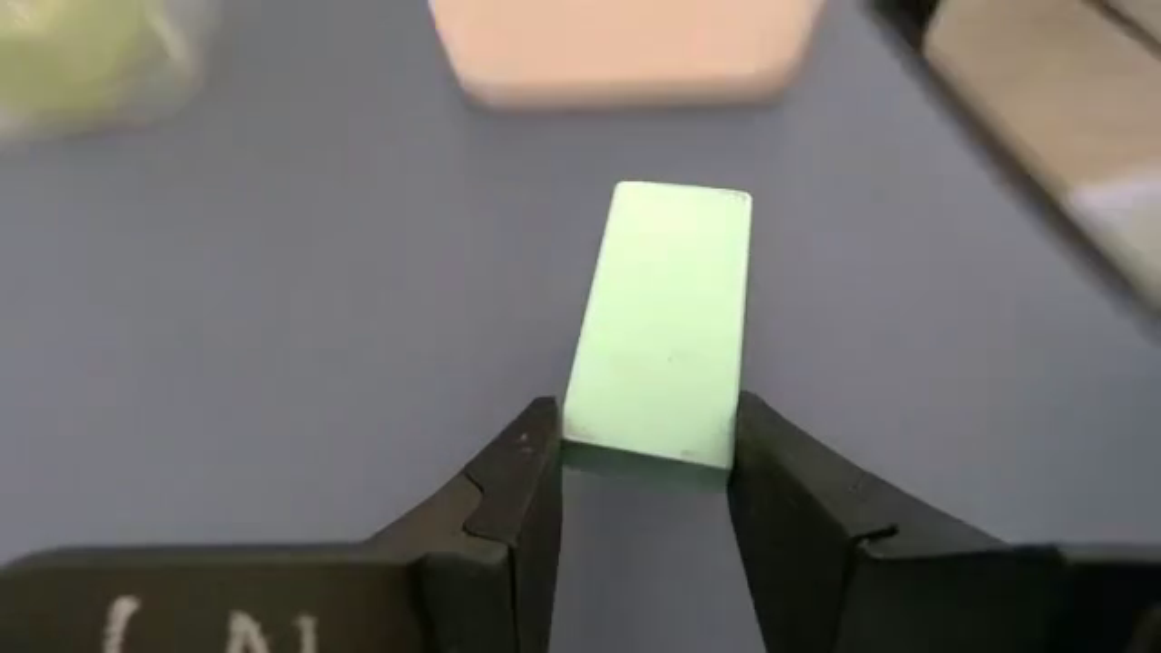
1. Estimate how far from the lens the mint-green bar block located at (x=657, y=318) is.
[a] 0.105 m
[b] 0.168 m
[a]
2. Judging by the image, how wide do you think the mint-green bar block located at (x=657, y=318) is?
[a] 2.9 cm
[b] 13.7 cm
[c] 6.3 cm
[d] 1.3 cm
[a]
